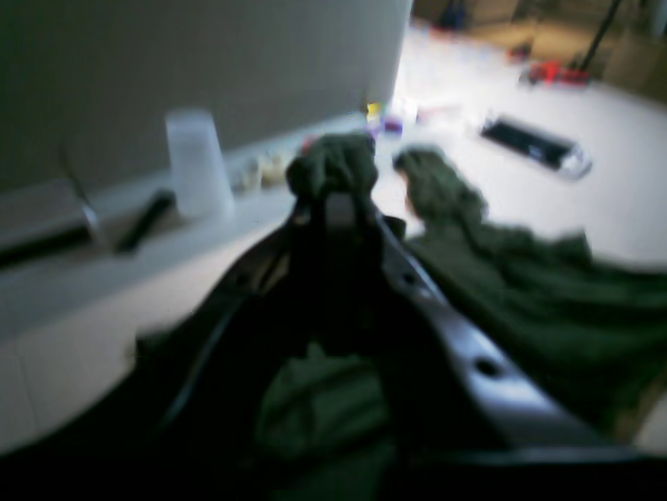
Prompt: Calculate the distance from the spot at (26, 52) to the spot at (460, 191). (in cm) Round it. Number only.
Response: 60

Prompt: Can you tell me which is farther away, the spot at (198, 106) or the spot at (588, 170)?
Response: spot at (588, 170)

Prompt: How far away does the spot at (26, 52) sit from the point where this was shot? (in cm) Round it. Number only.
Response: 42

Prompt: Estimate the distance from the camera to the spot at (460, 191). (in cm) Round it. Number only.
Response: 61

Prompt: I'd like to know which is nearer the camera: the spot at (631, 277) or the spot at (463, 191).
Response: spot at (631, 277)

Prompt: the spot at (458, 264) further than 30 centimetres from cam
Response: Yes.

